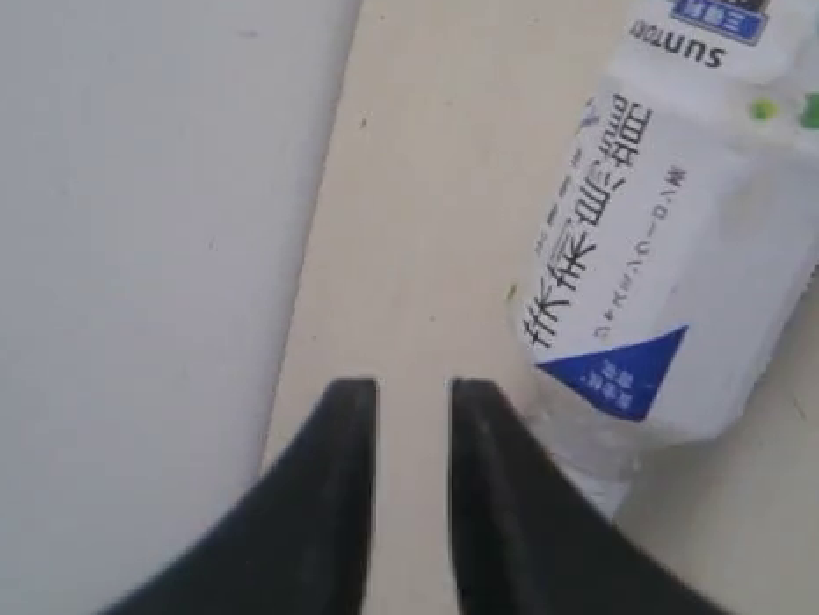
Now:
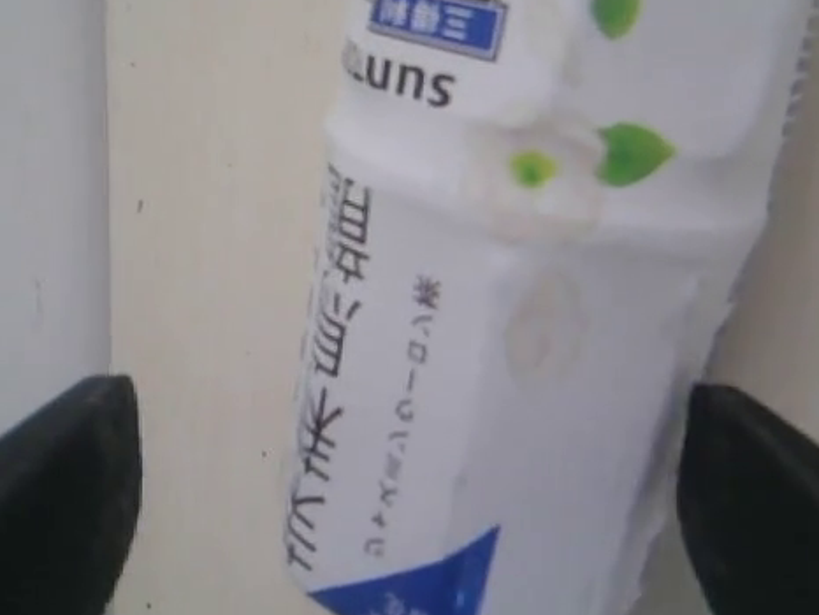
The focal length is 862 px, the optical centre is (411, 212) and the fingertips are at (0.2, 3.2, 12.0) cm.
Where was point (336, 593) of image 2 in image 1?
[563, 362]
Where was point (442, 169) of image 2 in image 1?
[704, 103]
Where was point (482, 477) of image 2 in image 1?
[688, 291]
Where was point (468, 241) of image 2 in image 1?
[712, 147]
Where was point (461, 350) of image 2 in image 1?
[693, 213]
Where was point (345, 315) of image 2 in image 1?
[611, 187]
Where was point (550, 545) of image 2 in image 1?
[716, 344]
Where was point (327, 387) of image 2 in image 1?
[587, 231]
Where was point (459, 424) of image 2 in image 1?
[678, 258]
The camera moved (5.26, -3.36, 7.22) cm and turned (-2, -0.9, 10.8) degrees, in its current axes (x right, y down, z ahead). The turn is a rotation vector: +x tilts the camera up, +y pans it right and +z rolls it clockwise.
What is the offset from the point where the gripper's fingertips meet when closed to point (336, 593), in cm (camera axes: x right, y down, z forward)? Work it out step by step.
In image 1: (563, 362)
Lens distortion: small
Without the rotation = (563, 362) rotated by (2, 0.9, -10.8) degrees = (599, 299)
Shift in y = 299 − 593 = -294 px
Pixels from centre = 299 − 212 = 87 px
Depth = (focal length × move down − pixels from centre × move ahead) ÷ shift = (862 × (-3.36) − 87 × 7.22) ÷ (-294) = (-2896.32 − 628.14) ÷ (-294) = -3524.46 ÷ (-294) = 12.0 cm
Right of the camera = (x − centre x) × depth ÷ focal length = (336 − 411) × 12.0 ÷ 862 = -1.0 cm
Down from the camera = (y − centre y) × depth ÷ focal length = (593 − 212) × 12.0 ÷ 862 = 5.3 cm
From the fingertips = (right, down, depth) − fingertips = (-1.0, 5.3, 12.0) − (0.2, 3.2, 12.0) = (-1.2, 2.1, 0.0) cm
Between the fingers? no
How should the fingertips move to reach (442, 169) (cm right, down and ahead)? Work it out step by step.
In image 1: (704, 103)
Lens distortion: small
Without the rotation = (704, 103) rotated by (2, 0.9, -10.8) degrees = (692, 17)
Shift in x = 692 − 442 = 250 px
Pixels from centre = 692 − 411 = 281 px
Depth = (focal length × move right − pixels from centre × move ahead) ÷ shift = (862 × 5.26 − 281 × 7.22) ÷ 250 = (4534.12 − 2028.82) ÷ 250 = 2505.3 ÷ 250 = 10.0 cm
Right of the camera = (x − centre x) × depth ÷ focal length = (442 − 411) × 10.0 ÷ 862 = 0.4 cm
Down from the camera = (y − centre y) × depth ÷ focal length = (169 − 212) × 10.0 ÷ 862 = -0.5 cm
From the fingertips = (right, down, depth) − fingertips = (0.4, -0.5, 10.0) − (0.2, 3.2, 12.0) = (0.2, -3.7, -2.0) cm
Between the fingers? no
